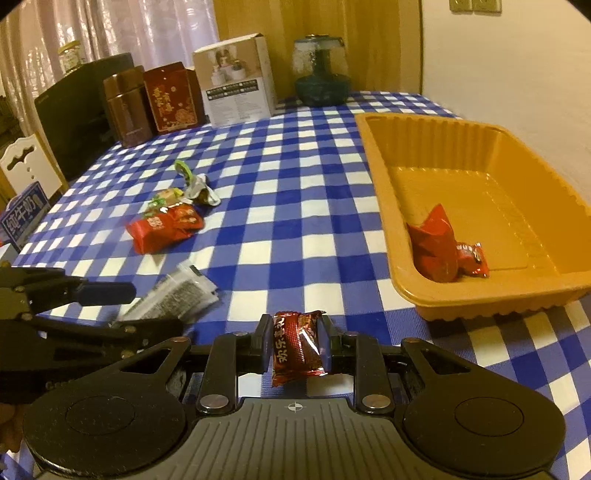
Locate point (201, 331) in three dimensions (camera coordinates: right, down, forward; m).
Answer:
(-0.066, 0.054, 0.187)

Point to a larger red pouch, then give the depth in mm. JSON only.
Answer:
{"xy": [434, 247], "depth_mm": 156}

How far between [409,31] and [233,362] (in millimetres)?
785

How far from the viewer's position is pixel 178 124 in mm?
552

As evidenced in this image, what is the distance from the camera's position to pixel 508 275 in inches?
7.16

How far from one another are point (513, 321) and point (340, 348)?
15.5cm

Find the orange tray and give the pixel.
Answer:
(554,288)

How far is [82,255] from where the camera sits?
27.5 centimetres

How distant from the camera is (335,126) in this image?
1.451 feet

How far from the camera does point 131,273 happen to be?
24.2 centimetres

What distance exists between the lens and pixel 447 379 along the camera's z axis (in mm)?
61

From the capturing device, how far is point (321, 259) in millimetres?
223

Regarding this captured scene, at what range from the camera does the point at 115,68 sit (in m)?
0.634

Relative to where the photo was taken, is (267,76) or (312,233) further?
(267,76)

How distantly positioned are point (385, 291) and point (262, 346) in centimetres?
12.3

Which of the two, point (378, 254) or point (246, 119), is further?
point (246, 119)

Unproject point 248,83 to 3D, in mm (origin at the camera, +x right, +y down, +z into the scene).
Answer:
(-90, -341, 466)

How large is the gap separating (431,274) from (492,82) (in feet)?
1.476

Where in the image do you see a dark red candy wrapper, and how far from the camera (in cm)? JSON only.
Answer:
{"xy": [296, 347], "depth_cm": 12.8}

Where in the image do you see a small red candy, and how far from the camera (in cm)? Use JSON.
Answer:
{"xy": [473, 259], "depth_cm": 18.0}
